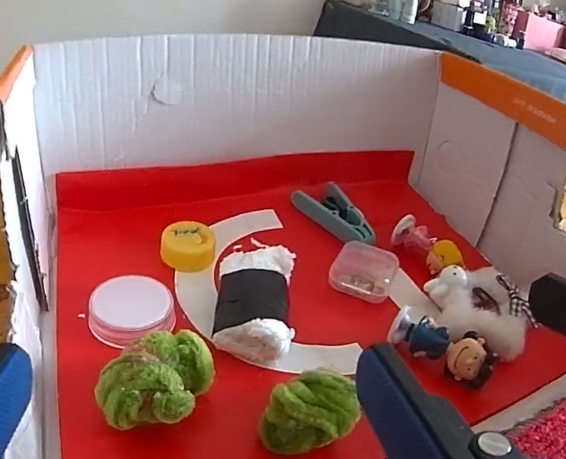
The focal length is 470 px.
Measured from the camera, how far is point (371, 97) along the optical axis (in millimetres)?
299

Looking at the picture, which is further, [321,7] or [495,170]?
[321,7]

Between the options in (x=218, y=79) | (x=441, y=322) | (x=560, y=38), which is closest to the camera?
(x=441, y=322)

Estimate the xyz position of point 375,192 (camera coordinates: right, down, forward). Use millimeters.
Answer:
(66, -26, 324)

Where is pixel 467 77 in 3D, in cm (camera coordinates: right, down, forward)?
(12.5, -9.7, 28.1)

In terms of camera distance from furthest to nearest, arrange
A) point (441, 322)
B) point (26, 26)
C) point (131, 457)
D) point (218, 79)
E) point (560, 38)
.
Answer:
point (560, 38)
point (26, 26)
point (218, 79)
point (441, 322)
point (131, 457)

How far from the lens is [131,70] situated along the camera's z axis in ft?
0.78

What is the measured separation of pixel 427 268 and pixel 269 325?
11.6 cm

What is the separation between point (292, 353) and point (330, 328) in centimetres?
2.7

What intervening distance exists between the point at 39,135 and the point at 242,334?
158 mm

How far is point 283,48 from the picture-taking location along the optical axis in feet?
0.85

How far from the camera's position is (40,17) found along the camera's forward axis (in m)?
1.03

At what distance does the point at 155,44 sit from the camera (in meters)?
0.23

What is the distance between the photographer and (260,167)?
0.29 meters

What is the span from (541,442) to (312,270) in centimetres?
14.9

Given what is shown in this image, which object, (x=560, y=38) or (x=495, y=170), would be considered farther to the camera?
(x=560, y=38)

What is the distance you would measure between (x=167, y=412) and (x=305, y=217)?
6.69 inches

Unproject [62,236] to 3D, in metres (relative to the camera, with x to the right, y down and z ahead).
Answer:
(-0.123, 0.004, 0.242)

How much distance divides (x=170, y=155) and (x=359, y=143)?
0.13 metres

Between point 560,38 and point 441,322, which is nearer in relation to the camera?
point 441,322

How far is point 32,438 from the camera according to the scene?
0.420ft

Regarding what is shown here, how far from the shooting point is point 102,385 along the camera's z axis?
0.14 metres

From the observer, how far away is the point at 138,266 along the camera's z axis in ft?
0.77
